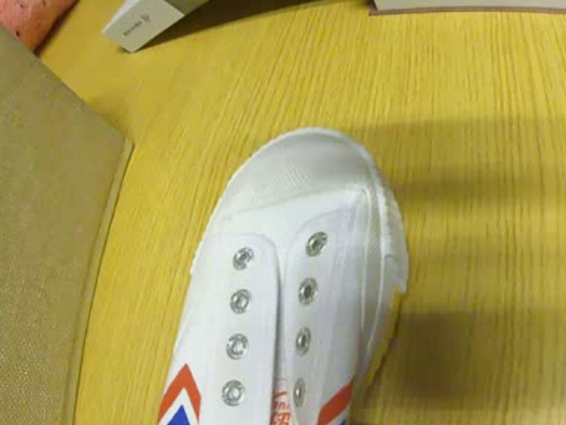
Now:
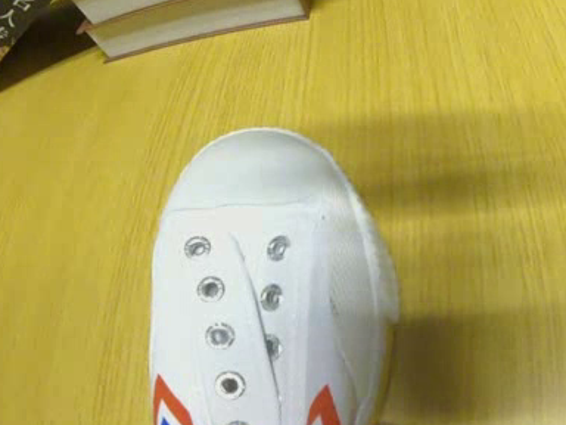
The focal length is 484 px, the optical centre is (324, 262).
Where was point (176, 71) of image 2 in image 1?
[490, 40]
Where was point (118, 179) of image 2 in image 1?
[464, 150]
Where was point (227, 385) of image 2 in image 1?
out of view
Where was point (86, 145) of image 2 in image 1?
[389, 105]
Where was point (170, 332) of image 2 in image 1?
out of view
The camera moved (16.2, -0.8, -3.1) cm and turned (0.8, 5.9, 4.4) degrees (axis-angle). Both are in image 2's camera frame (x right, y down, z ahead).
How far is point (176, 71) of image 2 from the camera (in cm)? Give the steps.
In image 1: (490, 40)
Lens distortion: too large to triangulate
Depth by eye ~ 29.2 cm
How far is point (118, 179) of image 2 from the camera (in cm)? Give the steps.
In image 1: (464, 150)
Lens distortion: too large to triangulate
Depth by eye ~ 26.3 cm
